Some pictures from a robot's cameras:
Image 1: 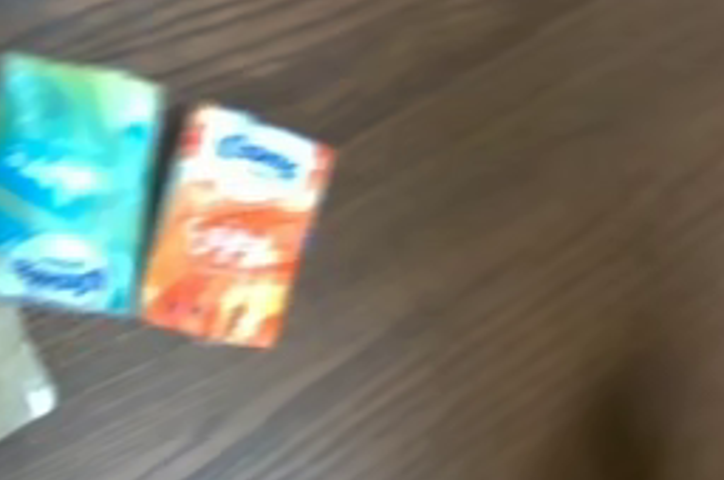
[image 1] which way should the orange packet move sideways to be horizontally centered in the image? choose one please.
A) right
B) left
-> A) right
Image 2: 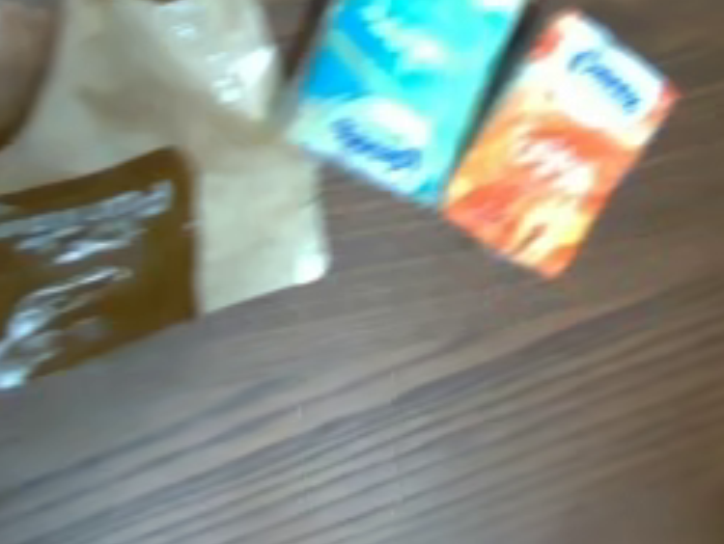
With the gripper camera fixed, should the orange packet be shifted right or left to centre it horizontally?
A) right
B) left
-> B) left
